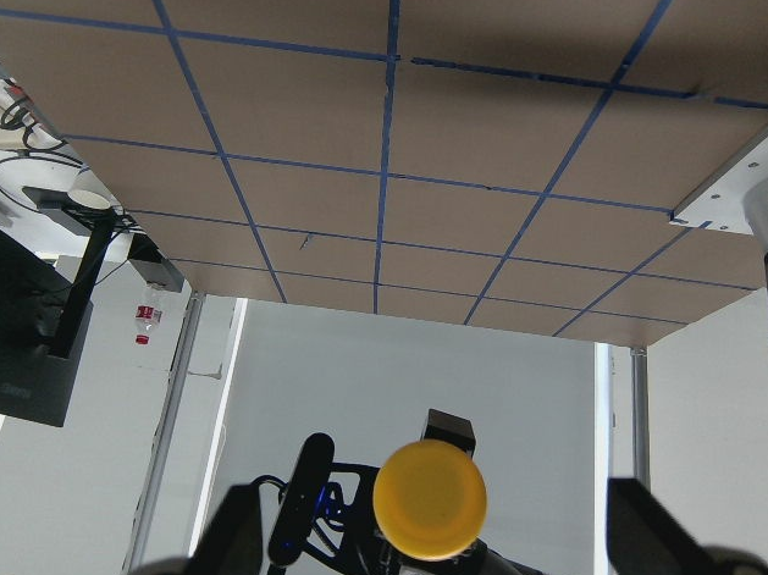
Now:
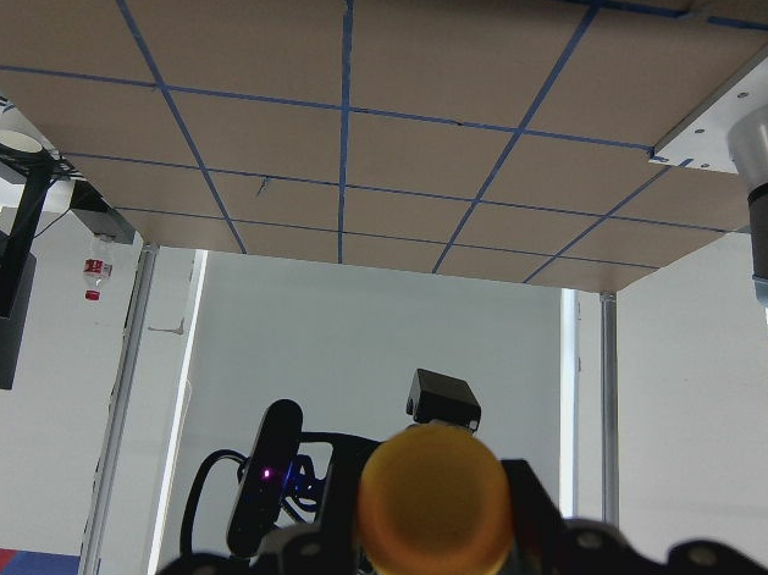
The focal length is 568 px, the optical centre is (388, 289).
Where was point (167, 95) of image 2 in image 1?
[226, 162]
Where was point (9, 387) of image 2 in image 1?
[60, 425]
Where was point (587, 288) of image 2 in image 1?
[618, 342]
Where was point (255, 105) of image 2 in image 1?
[303, 171]
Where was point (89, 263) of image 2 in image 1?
[141, 309]
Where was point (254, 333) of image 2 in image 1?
[289, 380]
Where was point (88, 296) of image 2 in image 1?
[138, 340]
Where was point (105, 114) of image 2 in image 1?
[169, 177]
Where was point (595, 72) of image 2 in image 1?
[613, 144]
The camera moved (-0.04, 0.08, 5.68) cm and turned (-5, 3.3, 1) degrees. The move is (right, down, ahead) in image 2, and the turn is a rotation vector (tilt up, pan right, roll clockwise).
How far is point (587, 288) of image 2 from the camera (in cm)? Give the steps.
In image 1: (618, 342)
Lens distortion: small
With the camera's turn undone = (618, 342) rotated by (5, -3.3, -1) degrees = (580, 288)
Shift in x = 580 − 587 = -7 px, too small to triangulate
Depth ≈ 147.3 cm
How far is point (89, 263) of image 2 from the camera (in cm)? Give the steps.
In image 1: (141, 309)
Lens distortion: small
With the camera's turn undone = (141, 309) rotated by (5, -3.3, -1) degrees = (101, 264)
Shift in x = 101 − 89 = 12 px
Pixels from centre = 101 − 388 = -287 px
Depth = (focal length × move right − pixels from centre × move ahead) / shift = (568 × (-0.04) − (-287) × 5.68) / 12 = (-22.72 − (-1630.16)) / 12 = 1607.44 / 12 = 134.0 cm
